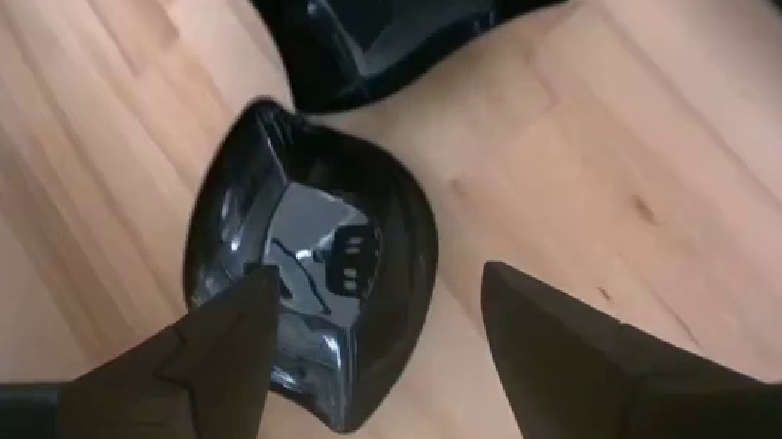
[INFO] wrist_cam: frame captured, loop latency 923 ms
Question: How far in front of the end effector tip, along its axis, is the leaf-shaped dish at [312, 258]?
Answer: 4 cm.

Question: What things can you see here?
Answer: Two glossy dishes, a wooden surface, gripper fingers

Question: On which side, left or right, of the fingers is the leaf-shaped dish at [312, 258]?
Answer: Left.

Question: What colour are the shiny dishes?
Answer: Black

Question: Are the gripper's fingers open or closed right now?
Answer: Open

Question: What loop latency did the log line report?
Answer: 923 ms

